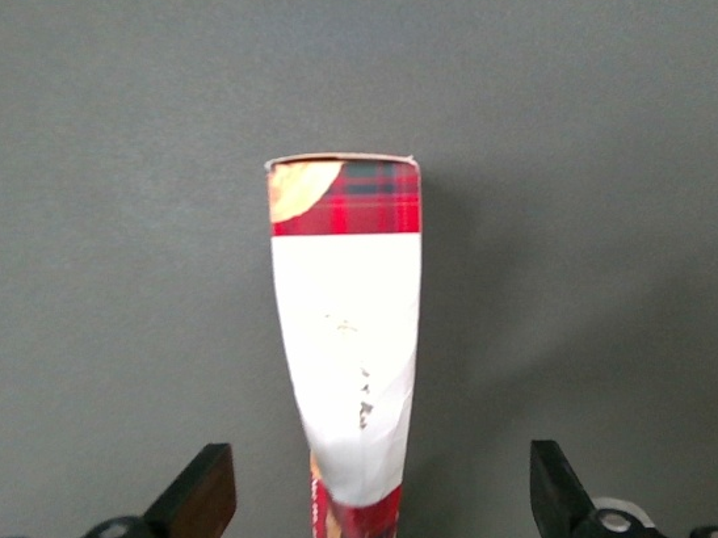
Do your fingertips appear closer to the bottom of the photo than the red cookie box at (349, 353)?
yes
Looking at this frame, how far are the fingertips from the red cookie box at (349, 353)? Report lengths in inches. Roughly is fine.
roughly 2 inches
